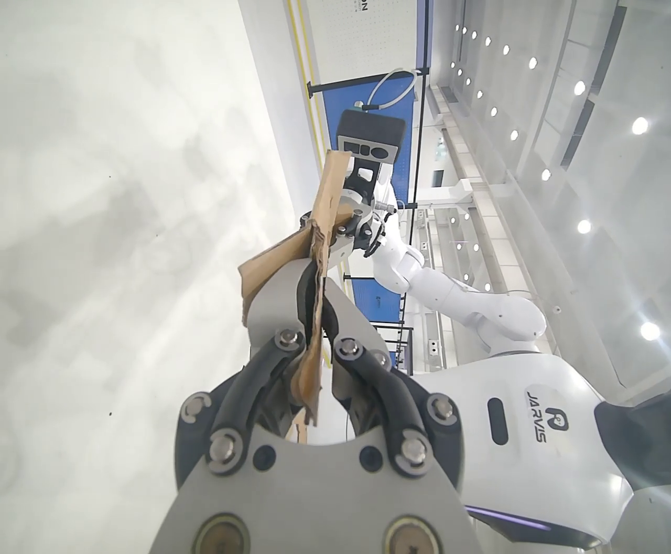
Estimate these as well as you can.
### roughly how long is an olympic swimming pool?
an olympic swimming pool is 50 metres long.

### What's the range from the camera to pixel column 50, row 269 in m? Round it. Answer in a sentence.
Relative to the camera, pixel column 50, row 269 sits at a depth of 0.18 m.

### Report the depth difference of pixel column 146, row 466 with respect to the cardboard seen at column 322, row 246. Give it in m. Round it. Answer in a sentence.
Taking the cardboard seen at column 322, row 246 as the reference, pixel column 146, row 466 is farther away by 0.14 m.

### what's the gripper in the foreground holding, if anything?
it's gripping a torn or folded piece of brown cardboard.

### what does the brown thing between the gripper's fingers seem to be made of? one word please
cardboard

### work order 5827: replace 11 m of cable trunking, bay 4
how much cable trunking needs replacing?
11 m

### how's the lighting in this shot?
it's brightly lit, with lots of small ceiling lights glowing on the right side.

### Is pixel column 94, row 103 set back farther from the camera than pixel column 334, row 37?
no

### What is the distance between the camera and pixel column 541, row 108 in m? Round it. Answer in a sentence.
Relative to the camera, pixel column 541, row 108 sits at a depth of 4.10 m.

